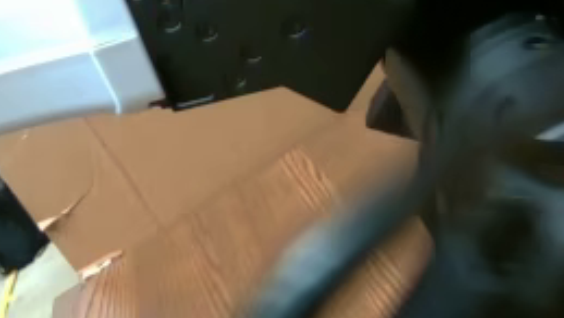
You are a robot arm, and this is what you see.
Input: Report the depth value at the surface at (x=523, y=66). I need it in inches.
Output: 7 inches
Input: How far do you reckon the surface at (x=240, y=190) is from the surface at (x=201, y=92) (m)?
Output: 0.80 metres
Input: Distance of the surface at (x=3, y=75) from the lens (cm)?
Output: 22 centimetres
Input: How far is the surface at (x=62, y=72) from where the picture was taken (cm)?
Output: 22 centimetres
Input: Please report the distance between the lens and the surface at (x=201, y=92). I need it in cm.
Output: 21 centimetres
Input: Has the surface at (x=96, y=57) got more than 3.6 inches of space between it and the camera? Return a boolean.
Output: true
